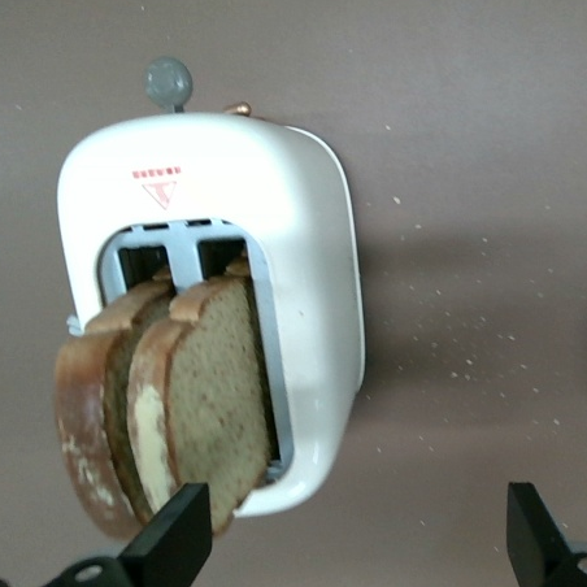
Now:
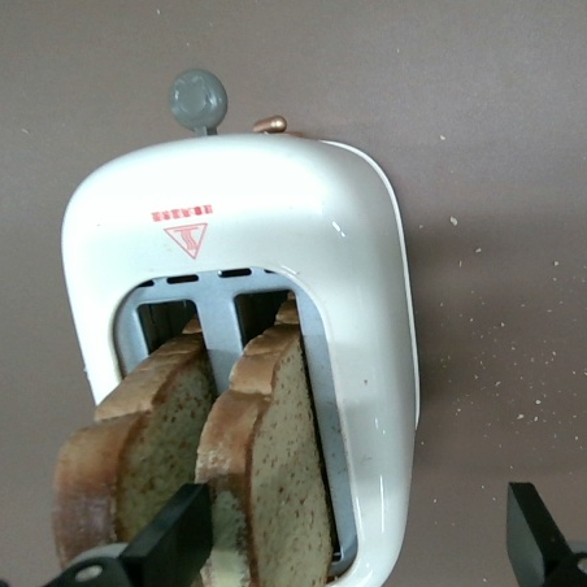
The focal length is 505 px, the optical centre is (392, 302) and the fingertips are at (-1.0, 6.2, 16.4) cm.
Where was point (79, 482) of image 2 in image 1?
[76, 374]
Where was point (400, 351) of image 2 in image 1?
[338, 296]
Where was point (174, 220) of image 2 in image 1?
[150, 177]
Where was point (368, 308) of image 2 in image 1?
[305, 255]
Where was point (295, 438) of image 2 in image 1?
[223, 361]
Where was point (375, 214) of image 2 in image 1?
[319, 185]
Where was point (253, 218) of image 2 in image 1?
[213, 179]
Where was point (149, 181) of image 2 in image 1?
[130, 145]
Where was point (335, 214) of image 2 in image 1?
[279, 178]
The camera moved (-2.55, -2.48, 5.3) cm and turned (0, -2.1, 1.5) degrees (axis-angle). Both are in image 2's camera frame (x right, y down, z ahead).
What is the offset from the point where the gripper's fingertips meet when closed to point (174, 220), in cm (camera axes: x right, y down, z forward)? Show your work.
Same point in image 1: (150, 177)
Lens distortion: small
With the camera's turn undone = (150, 177) rotated by (0, 2.1, -1.5) degrees = (169, 185)
Disparity in y = 185 − 220 = -35 px
Pixels from centre = 185 − 302 = -117 px
Depth = (focal length × move down − pixels from centre × move ahead) / disparity = (505 × (-2.48) − (-117) × 5.3) / (-35) = (-1252.4 − (-620.1)) / (-35) = -632.3 / (-35) = 18.1 cm
Right of the camera = (x − centre x) × depth / focal length = (174 − 392) × 18.1 / 505 = -7.8 cm
Down from the camera = (y − centre y) × depth / focal length = (220 − 302) × 18.1 / 505 = -2.9 cm
Offset = (right, down, depth) − fingertips = (-7.8, -2.9, 18.1) − (-1.0, 6.2, 16.4) = (-6.8, -9.1, 1.7) cm
Between the fingers? no
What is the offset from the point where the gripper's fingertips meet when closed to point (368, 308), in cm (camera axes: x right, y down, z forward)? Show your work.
Same point in image 1: (305, 255)
Lens distortion: small
With the camera's turn undone = (305, 255) rotated by (0, 2.1, -1.5) degrees = (323, 257)
Disparity in y = 257 − 308 = -51 px
Pixels from centre = 257 − 302 = -45 px
Depth = (focal length × move down − pixels from centre × move ahead) / disparity = (505 × (-2.48) − (-45) × 5.3) / (-51) = (-1252.4 − (-238.5)) / (-51) = -1013.9 / (-51) = 19.9 cm
Right of the camera = (x − centre x) × depth / focal length = (368 − 392) × 19.9 / 505 = -0.9 cm
Down from the camera = (y − centre y) × depth / focal length = (308 − 302) × 19.9 / 505 = 0.2 cm
Offset = (right, down, depth) − fingertips = (-0.9, 0.2, 19.9) − (-1.0, 6.2, 16.4) = (0.1, -6.0, 3.5) cm
Between the fingers? no
